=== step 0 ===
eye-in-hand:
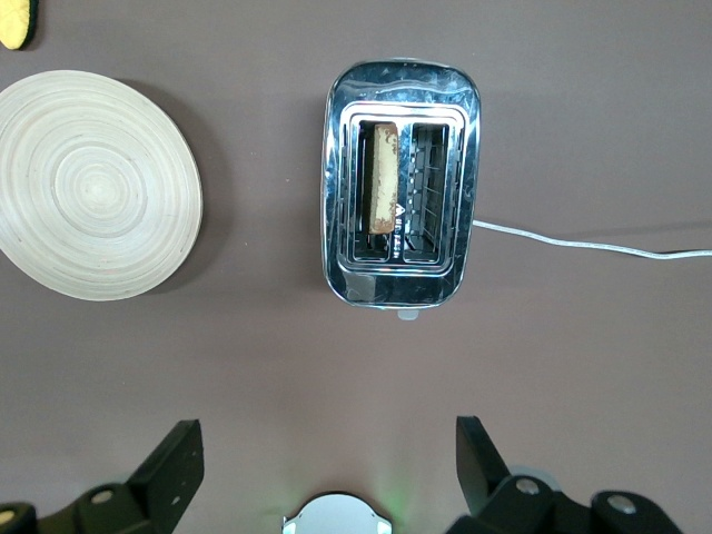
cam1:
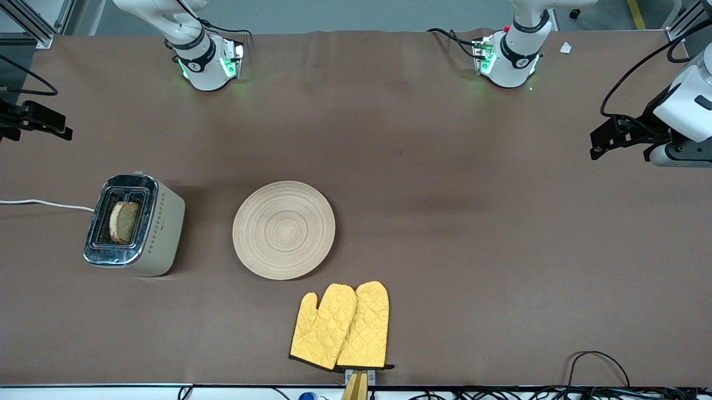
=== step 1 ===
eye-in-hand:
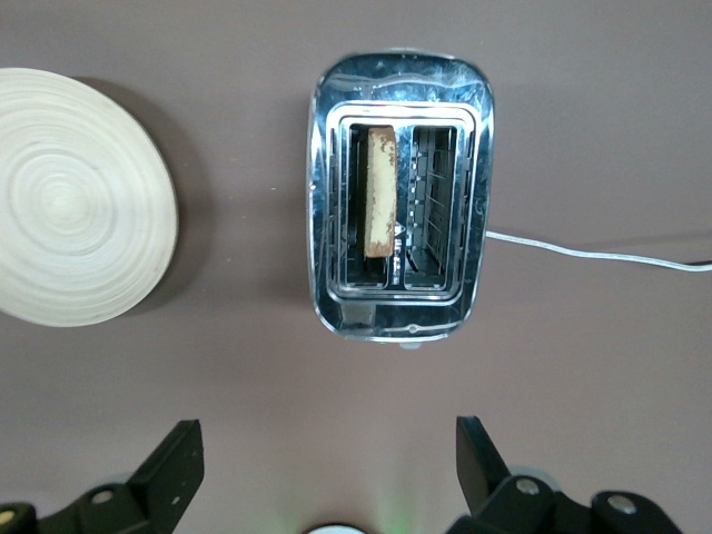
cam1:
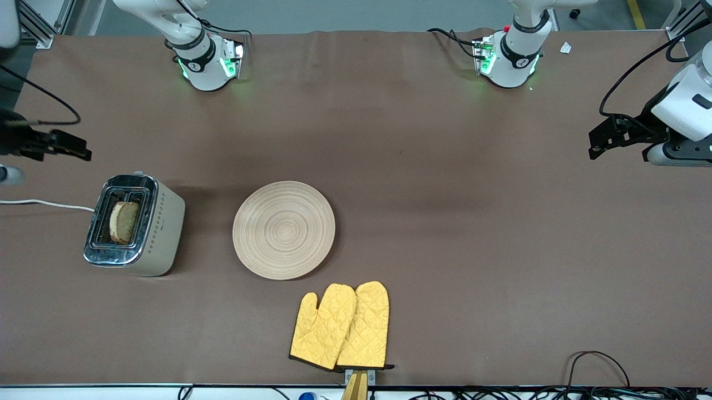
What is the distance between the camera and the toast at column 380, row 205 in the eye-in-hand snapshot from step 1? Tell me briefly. Approximately 33.3cm.
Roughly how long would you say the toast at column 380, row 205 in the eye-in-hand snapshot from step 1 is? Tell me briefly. That's around 10.3cm.
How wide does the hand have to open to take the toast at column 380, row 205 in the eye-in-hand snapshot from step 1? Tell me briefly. About 2.4cm across.
